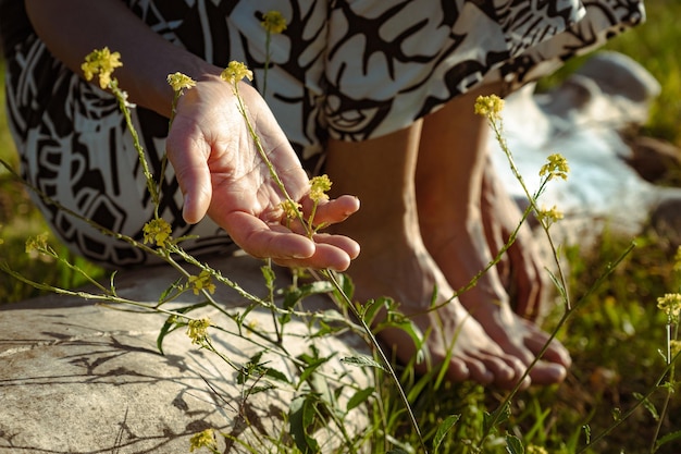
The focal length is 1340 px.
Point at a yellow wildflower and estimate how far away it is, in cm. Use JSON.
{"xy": [101, 65], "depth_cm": 85.7}
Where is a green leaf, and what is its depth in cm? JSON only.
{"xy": [361, 362], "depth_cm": 91.4}
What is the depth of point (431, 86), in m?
1.219
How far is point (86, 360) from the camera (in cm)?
104.0
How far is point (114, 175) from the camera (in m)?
1.261
